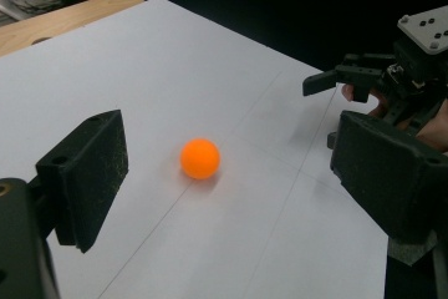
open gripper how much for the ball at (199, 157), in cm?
4.1
